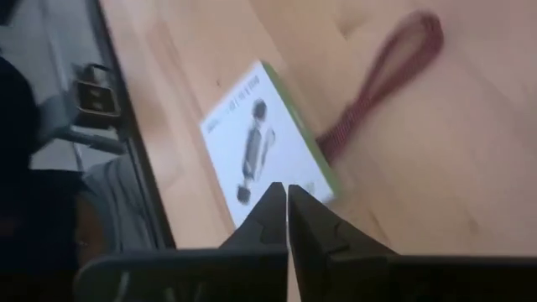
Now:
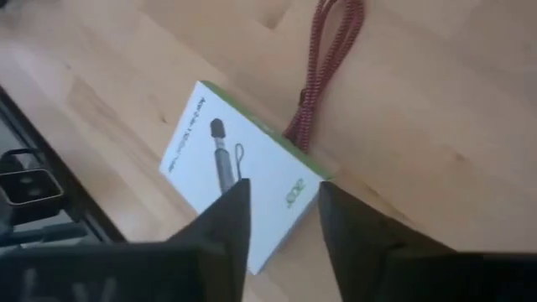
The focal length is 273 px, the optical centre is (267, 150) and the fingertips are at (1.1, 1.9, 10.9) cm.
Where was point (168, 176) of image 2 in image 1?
[204, 134]
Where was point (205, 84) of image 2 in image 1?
[264, 66]
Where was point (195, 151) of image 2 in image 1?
[234, 123]
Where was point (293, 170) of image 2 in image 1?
[309, 171]
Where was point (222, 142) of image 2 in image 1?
[259, 124]
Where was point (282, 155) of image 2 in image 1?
[305, 156]
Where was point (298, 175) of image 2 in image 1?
[311, 178]
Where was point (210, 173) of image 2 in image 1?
[239, 147]
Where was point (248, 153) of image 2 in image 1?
[278, 143]
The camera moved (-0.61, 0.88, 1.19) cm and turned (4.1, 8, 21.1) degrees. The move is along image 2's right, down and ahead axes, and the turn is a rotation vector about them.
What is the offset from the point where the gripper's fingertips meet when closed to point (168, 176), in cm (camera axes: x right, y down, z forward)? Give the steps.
In image 1: (204, 134)
Lens distortion: small
With the camera's turn undone = (204, 134) rotated by (-4.1, -8, -21.1) degrees = (165, 185)
Shift in y = 185 - 176 = 9 px, too small to triangulate
Depth ~ 21.6 cm
Right of the camera = (x - centre x) * depth / focal length = (168 - 267) * 21.6 / 273 = -7.8 cm
Down from the camera = (y - centre y) * depth / focal length = (176 - 150) * 21.6 / 273 = 2.1 cm
Offset = (right, down, depth) - fingertips = (-7.8, 2.1, 21.6) - (1.1, 1.9, 10.9) = (-8.9, 0.2, 10.7) cm
Between the fingers? no
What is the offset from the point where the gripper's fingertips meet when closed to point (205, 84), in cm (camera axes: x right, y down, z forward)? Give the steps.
In image 1: (264, 66)
Lens distortion: small
With the camera's turn undone = (264, 66) rotated by (-4.1, -8, -21.1) degrees = (200, 99)
Shift in y = 99 - 84 = 15 px
Pixels from centre = 99 - 150 = -51 px
Depth = (focal length * move down - pixels from centre * move ahead) / shift = (273 * 0.88 - (-51) * 1.19) / 15 = (240.24 - (-60.69)) / 15 = 300.93 / 15 = 20.1 cm
Right of the camera = (x - centre x) * depth / focal length = (205 - 267) * 20.1 / 273 = -4.6 cm
Down from the camera = (y - centre y) * depth / focal length = (84 - 150) * 20.1 / 273 = -4.9 cm
Offset = (right, down, depth) - fingertips = (-4.6, -4.9, 20.1) - (1.1, 1.9, 10.9) = (-5.7, -6.8, 9.2) cm
Between the fingers? no
